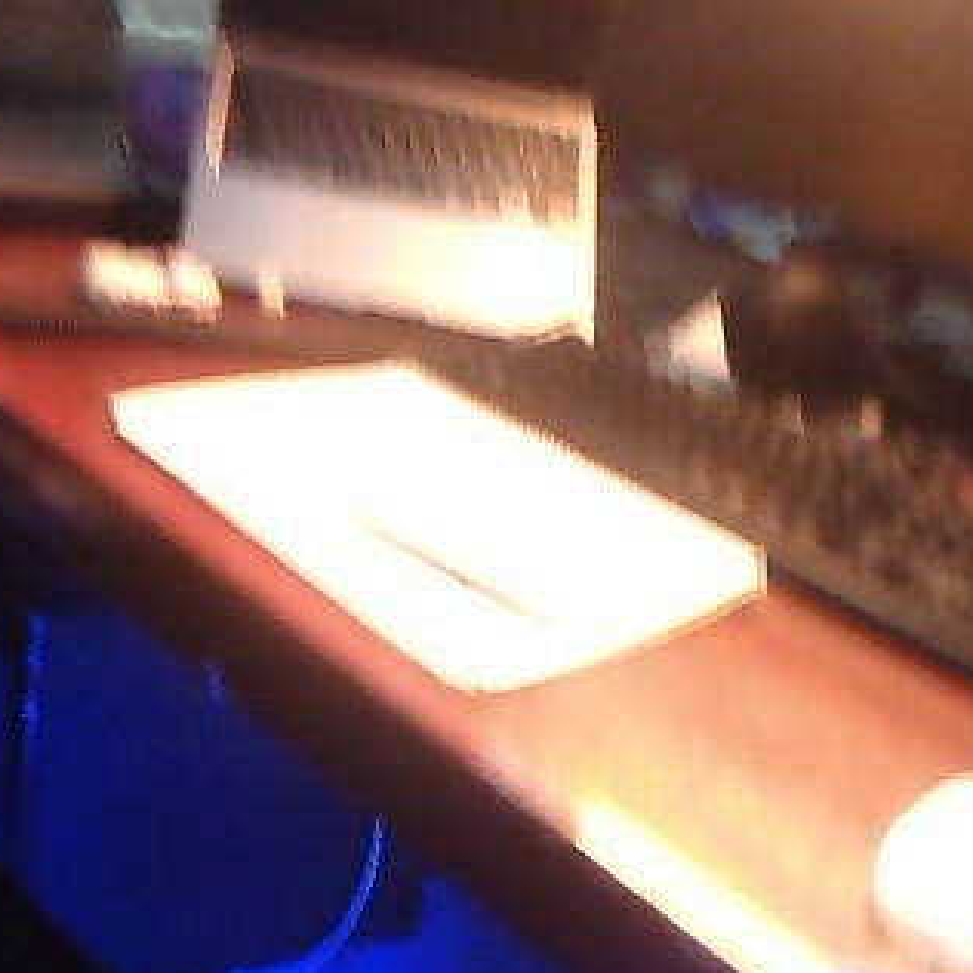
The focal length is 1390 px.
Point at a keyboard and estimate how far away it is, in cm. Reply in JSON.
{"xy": [294, 121], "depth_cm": 104.1}
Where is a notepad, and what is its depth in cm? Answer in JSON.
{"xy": [478, 543], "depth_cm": 70.1}
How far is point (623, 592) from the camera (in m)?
0.681
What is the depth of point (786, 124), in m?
1.027
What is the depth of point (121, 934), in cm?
138.2
